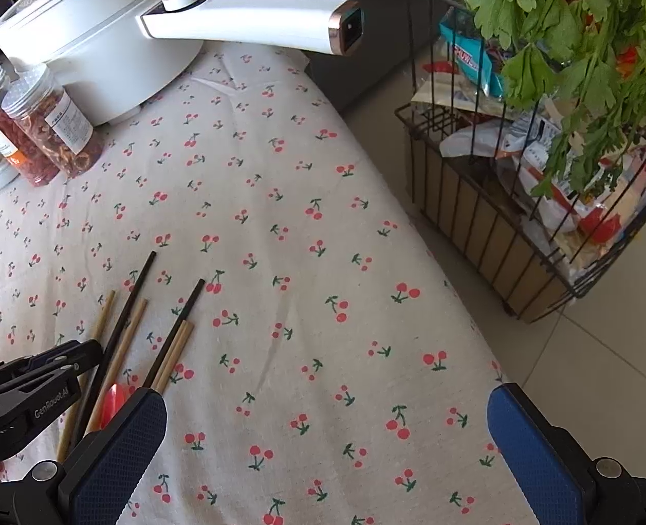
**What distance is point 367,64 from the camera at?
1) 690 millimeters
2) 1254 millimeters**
1

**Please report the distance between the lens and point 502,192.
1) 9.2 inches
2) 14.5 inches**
2

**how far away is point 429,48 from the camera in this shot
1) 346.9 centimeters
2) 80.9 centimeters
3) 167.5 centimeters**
2

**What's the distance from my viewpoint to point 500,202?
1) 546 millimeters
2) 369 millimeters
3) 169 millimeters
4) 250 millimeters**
2

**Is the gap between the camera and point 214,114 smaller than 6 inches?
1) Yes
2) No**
2

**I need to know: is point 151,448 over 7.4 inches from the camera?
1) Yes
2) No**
2

